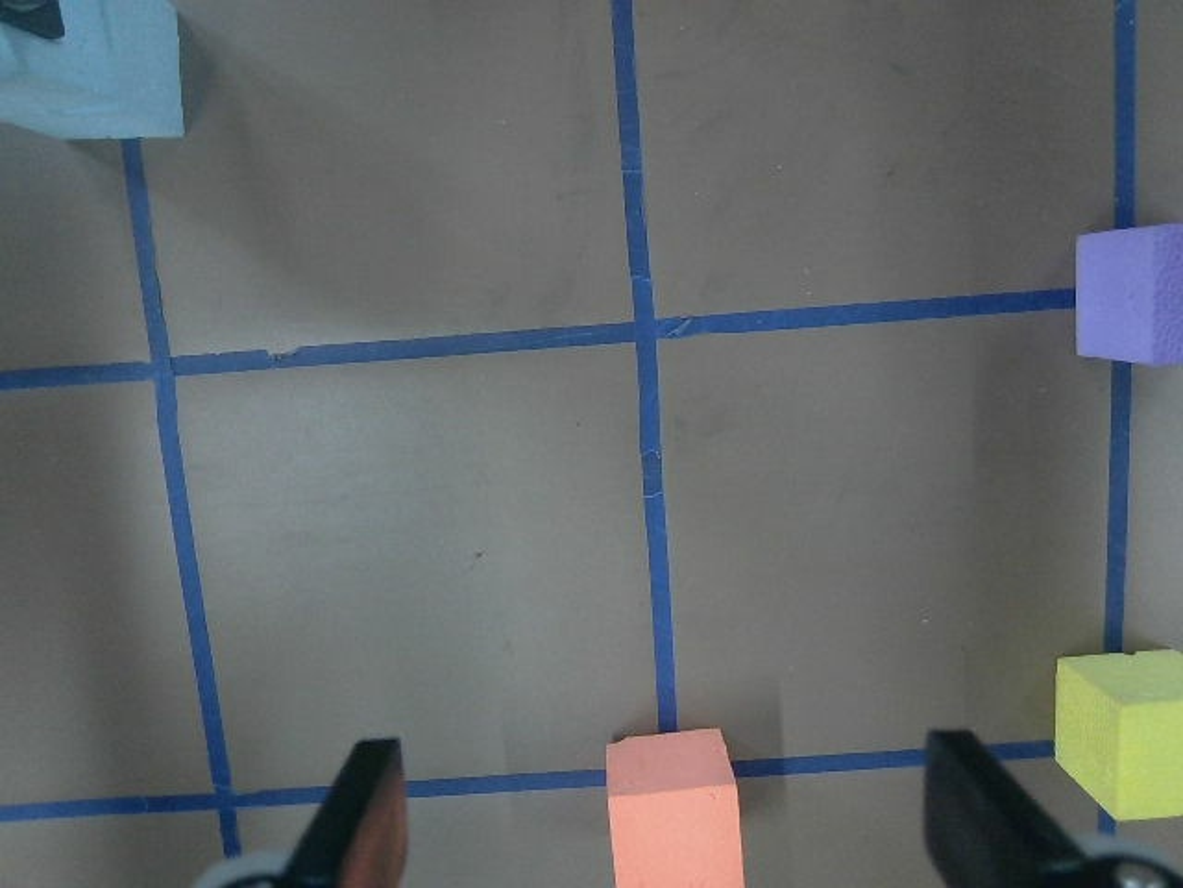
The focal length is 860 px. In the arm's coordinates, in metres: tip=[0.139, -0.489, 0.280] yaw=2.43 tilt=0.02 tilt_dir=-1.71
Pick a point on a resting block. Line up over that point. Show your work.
Resting block: at (671, 781)
Going straight down, the gripper lands at: (627, 506)
Offset right in the image ≈ 0.017 m
Offset up in the image ≈ -0.127 m
Image right, in the arm's axes = (cos(yaw), sin(yaw)) = (cos(2.43), sin(2.43)) = (-0.757, 0.653)
Image up, in the arm's axes = (-sin(yaw), cos(yaw)) = (-0.653, -0.757)
Move = offset right × image right + offset up × image up = 0.017 × (-0.757, 0.653) + (-0.127) × (-0.653, -0.757) = (0.070, 0.107) m
Target = tip + move = (0.139, -0.489) + (0.070, 0.107) = (0.209, -0.382) m
Length of the move = √(0.070² + 0.107²) = 0.128 m
Lined up already (within 0.02 m)? 0.128 ≥ 0.02, so no
